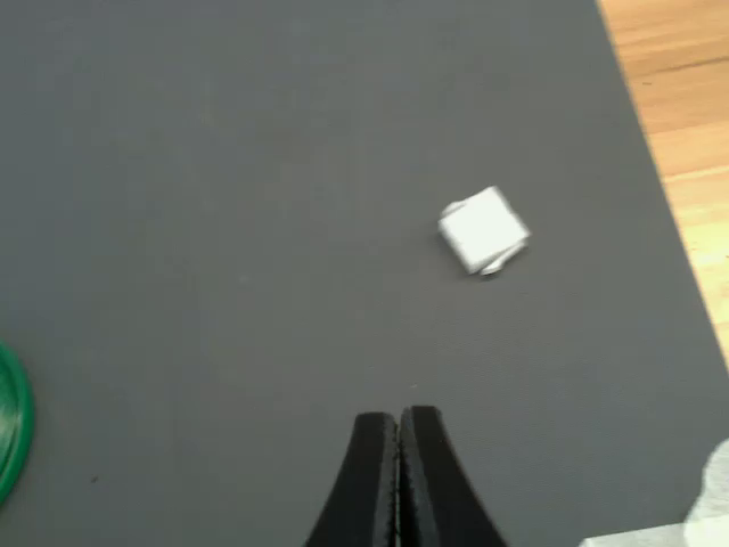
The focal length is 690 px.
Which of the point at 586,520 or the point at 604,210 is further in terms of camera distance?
the point at 604,210

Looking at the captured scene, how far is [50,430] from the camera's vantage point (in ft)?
0.844

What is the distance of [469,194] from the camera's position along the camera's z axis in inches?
10.81

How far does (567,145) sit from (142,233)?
17.5 centimetres

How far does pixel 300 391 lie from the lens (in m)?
0.253

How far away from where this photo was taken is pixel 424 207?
274 mm

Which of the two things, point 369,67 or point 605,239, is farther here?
point 369,67

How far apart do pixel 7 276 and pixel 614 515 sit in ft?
0.806

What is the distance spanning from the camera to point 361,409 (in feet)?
0.814

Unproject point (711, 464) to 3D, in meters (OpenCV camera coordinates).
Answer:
(0.115, 0.063, 0.231)

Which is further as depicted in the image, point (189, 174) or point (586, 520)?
point (189, 174)

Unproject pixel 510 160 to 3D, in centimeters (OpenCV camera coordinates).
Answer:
(5.8, -4.5, 27.8)

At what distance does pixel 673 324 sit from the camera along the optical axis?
248 millimetres

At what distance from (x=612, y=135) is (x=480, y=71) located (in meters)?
0.061

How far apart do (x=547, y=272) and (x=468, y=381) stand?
0.051 metres

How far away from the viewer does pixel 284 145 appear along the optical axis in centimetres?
29.2

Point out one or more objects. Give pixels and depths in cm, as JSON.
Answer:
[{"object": "terminal", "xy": [484, 229], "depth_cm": 25.5}]

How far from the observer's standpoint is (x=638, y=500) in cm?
22.9
